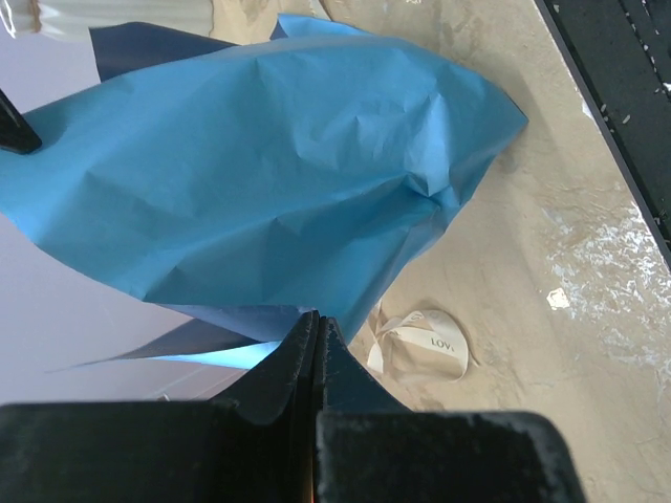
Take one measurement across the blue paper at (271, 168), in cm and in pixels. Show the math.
True size ≈ 26.3 cm
Endpoints: (29, 122), (463, 205)
Apparent size = √((463 − 29)² + (205 − 122)²) = 442 px
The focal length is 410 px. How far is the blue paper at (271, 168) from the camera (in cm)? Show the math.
Depth = focal length × true size / apparent size = 410 × 26.3 / 442 = 24.4 cm
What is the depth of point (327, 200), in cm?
22.6
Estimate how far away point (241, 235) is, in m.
0.20
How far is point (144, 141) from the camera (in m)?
0.21
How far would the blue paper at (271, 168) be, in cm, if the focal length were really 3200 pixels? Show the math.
Depth = focal length × true size / apparent size = 3200 × 26.3 / 442 = 190.4 cm
